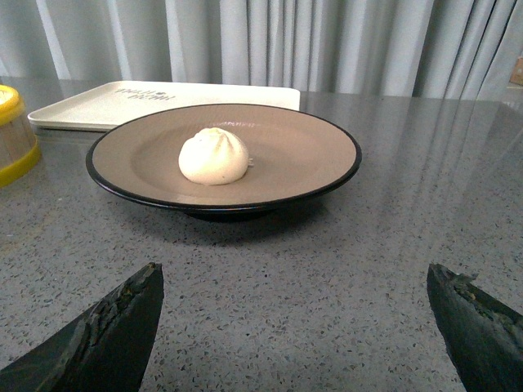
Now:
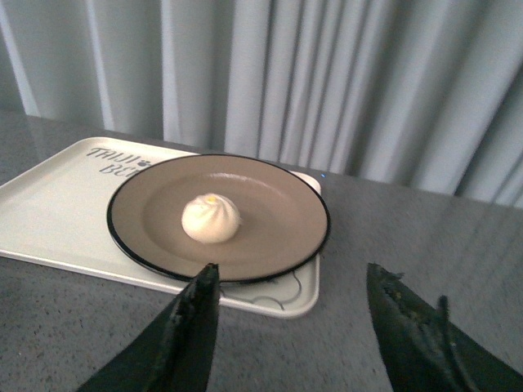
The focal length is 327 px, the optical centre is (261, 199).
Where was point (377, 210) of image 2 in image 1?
[348, 107]
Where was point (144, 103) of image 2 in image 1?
[154, 54]
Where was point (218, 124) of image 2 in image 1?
[216, 63]
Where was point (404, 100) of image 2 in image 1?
[358, 18]
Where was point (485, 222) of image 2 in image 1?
[436, 107]
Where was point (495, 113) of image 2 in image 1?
[431, 19]
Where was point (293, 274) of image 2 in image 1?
hidden
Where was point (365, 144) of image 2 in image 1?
[335, 64]
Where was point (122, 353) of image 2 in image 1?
on the gripper
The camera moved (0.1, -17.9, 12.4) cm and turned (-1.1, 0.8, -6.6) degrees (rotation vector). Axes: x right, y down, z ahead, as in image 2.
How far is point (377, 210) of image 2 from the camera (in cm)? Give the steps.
Match in image 1: (348, 107)
Lens distortion: small
Without the rotation = (348, 107) rotated by (1.1, -0.8, 6.6) degrees = (354, 111)
Disparity in y = 111 - 210 = -99 px
Pixels from centre = 111 - 199 = -88 px
Depth = (focal length * move down - pixels from centre * move ahead) / disparity = (327 * (-17.9) - (-88) * 12.4) / (-99) = (-5853.3 - (-1091.2)) / (-99) = -4762.1 / (-99) = 48.1 cm
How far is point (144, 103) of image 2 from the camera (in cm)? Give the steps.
Match in image 1: (154, 54)
Lens distortion: small
Without the rotation = (154, 54) rotated by (1.1, -0.8, 6.6) degrees = (166, 34)
Disparity in y = 34 - 103 = -69 px
Pixels from centre = 34 - 199 = -165 px
Depth = (focal length * move down - pixels from centre * move ahead) / disparity = (327 * (-17.9) - (-165) * 12.4) / (-69) = (-5853.3 - (-2046)) / (-69) = -3807.3 / (-69) = 55.2 cm
